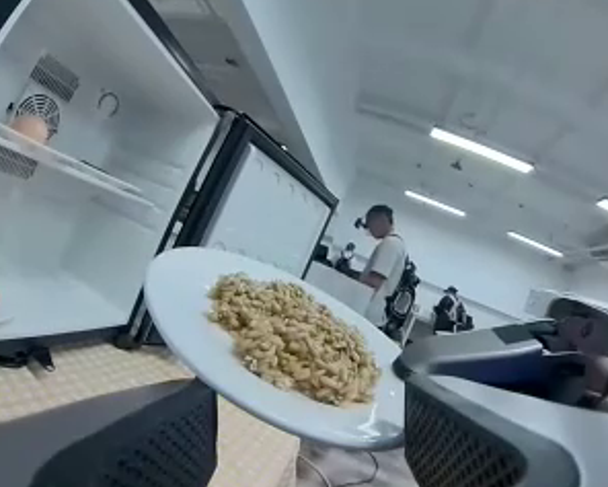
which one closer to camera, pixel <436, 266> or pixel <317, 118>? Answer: Pixel <317, 118>.
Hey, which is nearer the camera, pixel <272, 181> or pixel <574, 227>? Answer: Pixel <272, 181>.
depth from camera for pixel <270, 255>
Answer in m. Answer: 0.72 m.
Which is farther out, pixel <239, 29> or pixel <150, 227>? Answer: Pixel <239, 29>.
